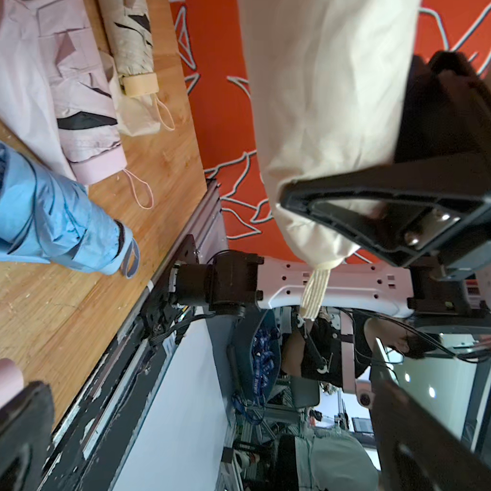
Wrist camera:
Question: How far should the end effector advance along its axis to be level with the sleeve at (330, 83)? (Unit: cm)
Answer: 6.0 centimetres

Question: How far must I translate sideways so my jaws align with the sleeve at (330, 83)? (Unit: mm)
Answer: right 42 millimetres

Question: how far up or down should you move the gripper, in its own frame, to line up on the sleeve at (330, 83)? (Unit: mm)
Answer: up 74 millimetres

